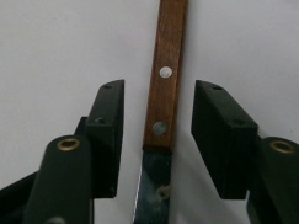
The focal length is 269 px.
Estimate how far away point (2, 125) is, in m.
0.14
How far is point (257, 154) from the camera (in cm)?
6.5
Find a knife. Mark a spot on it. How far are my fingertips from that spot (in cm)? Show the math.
Where the fingertips would meet: pixel (153, 96), depth ≈ 11.2 cm
Knife: pixel (166, 81), depth ≈ 12.4 cm
Forward = object depth - fingertip depth = 12.4 - 11.2 = 1.2 cm
Right of the fingertips ≈ 0.7 cm
Down from the fingertips ≈ -0.6 cm
Straight-line distance = √(forward² + right² + down²) = √(1.2² + 0.7² + (-0.6)²) = 1.5 cm
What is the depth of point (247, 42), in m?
0.14
